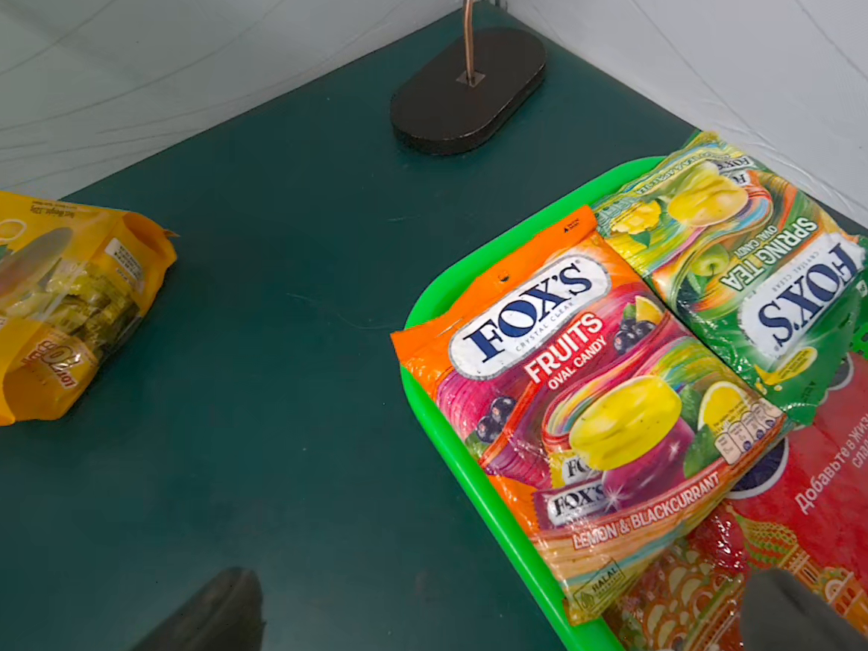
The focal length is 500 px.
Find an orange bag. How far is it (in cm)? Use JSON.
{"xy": [614, 429], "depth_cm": 24.0}
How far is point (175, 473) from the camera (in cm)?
34.9
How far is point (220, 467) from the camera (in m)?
0.350
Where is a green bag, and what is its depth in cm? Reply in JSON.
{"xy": [733, 245], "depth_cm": 28.7}
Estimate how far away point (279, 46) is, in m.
0.580
